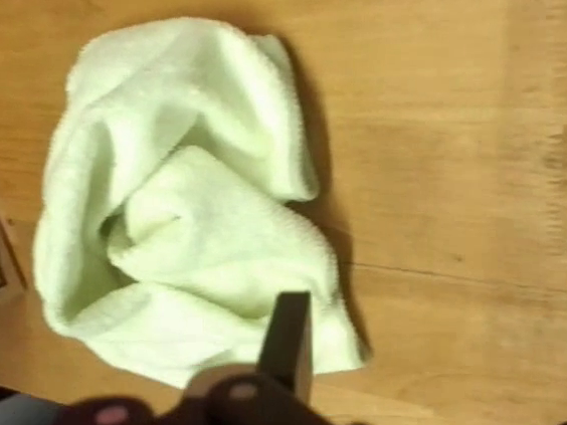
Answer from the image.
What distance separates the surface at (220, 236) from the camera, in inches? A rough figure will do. 12 in
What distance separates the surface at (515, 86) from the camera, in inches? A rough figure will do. 11 in
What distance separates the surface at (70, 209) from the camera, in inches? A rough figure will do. 12 in
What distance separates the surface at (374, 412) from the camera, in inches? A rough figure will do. 15 in
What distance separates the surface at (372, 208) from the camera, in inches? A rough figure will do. 13 in
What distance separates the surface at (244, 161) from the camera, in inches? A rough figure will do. 13 in
